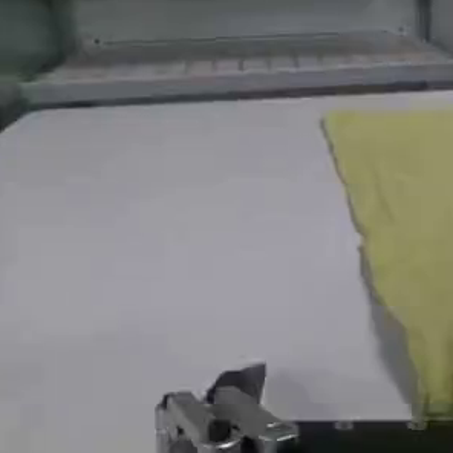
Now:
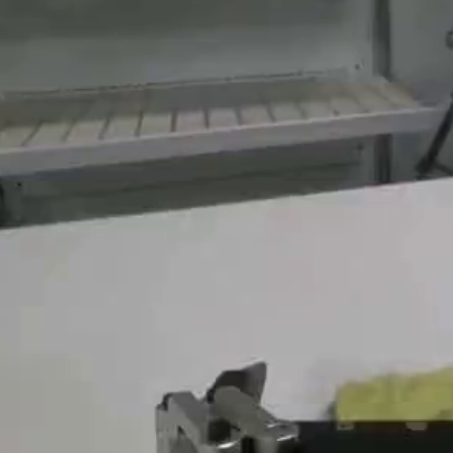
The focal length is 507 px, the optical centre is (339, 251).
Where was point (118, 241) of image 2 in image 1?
[212, 112]
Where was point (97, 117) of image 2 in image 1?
[181, 60]
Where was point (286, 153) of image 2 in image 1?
hidden
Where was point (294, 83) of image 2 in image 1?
[345, 40]
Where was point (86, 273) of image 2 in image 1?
[193, 125]
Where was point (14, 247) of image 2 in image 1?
[145, 113]
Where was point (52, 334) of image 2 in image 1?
[178, 147]
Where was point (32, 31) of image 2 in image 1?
out of view
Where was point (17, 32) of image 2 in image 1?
out of view
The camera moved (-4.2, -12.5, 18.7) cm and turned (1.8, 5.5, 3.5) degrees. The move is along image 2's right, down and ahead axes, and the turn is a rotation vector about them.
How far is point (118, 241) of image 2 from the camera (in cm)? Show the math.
Same point in image 1: (212, 112)
Lens distortion: small
With the camera's turn undone = (212, 112) rotated by (-1.8, -5.5, -3.5) degrees = (152, 135)
Parallax in y = 135 - 241 = -106 px
Pixels from centre = 135 - 251 = -116 px
Depth = (focal length * move down - pixels from centre * move ahead) / parallax = (507 * (-12.5) - (-116) * 18.7) / (-106) = (-6337.5 - (-2169.2)) / (-106) = -4168.3 / (-106) = 39.3 cm
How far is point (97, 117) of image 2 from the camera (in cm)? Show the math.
Same point in image 1: (181, 60)
Lens distortion: small
With the camera's turn undone = (181, 60) rotated by (-1.8, -5.5, -3.5) degrees = (117, 83)
Parallax in y = 83 - 117 = -34 px
Pixels from centre = 83 - 251 = -168 px
Depth = (focal length * move down - pixels from centre * move ahead) / parallax = (507 * (-12.5) - (-168) * 18.7) / (-34) = (-6337.5 - (-3141.6)) / (-34) = -3195.9 / (-34) = 94.0 cm
